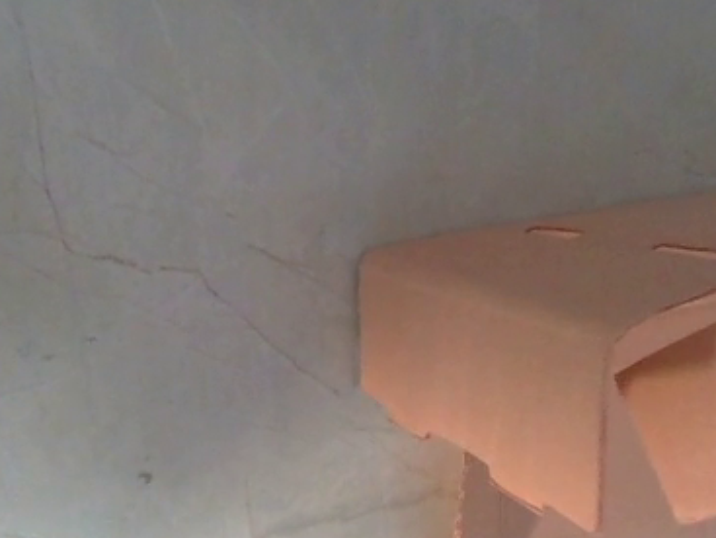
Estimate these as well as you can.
* **the spot at (691, 203) depth from viewpoint (cm):** 25.6
* **the spot at (2, 14) camera distance (cm):** 17.3
* **the spot at (69, 336) depth estimate (cm):** 19.1
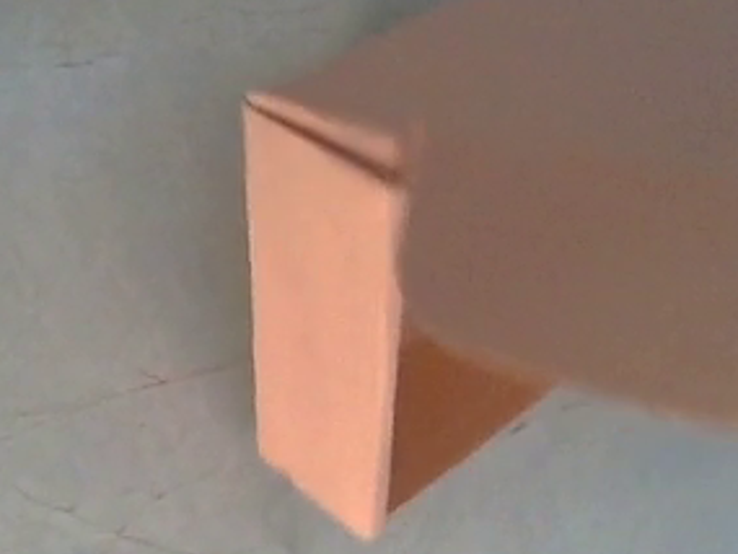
* **the spot at (143, 37) depth from viewpoint (cm):** 25.4
* **the spot at (257, 11) camera distance (cm):** 27.4
* **the spot at (182, 550) depth estimate (cm):** 25.5
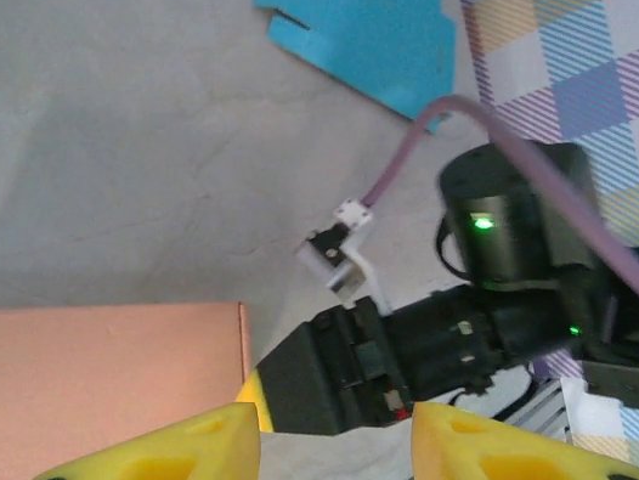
* **the spot at (287, 79) depth from viewpoint (cm):** 43.5
* **the spot at (425, 450) camera distance (cm):** 8.0
* **the spot at (490, 308) depth estimate (cm):** 25.5
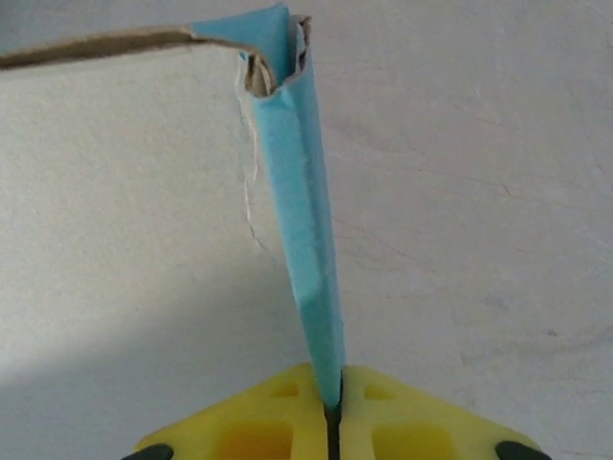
* **the spot at (417, 141) depth from viewpoint (cm):** 27.0
* **the spot at (455, 218) camera distance (cm):** 26.4
* **the spot at (513, 5) depth estimate (cm):** 27.9
